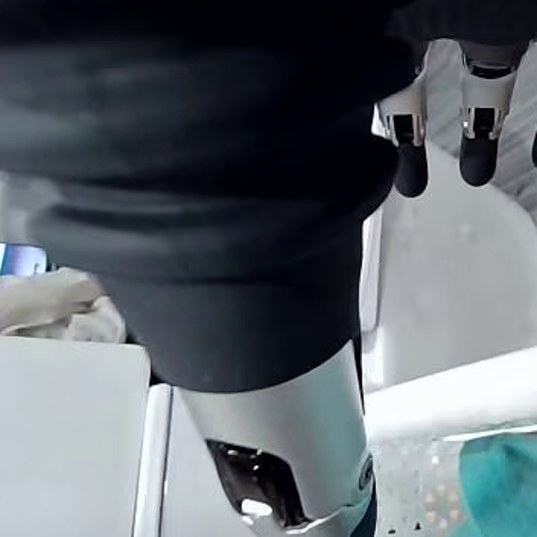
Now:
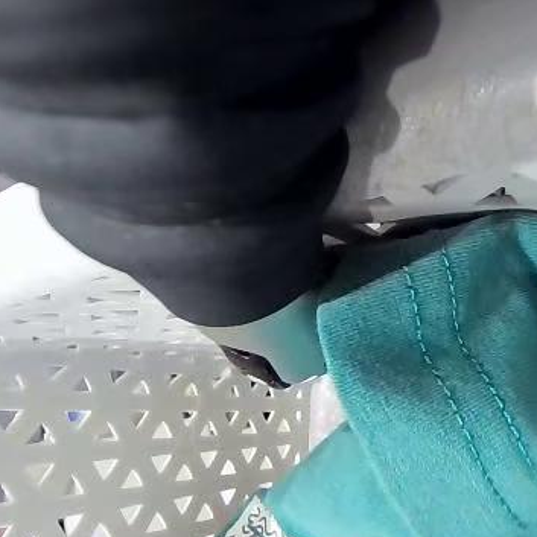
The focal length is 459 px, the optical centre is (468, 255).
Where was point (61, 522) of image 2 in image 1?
out of view
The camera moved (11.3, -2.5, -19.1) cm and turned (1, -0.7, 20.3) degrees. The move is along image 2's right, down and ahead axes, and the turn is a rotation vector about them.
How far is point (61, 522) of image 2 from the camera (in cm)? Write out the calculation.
Same point in image 1: out of view, so can't triangulate
Depth by eye ≈ 16.0 cm
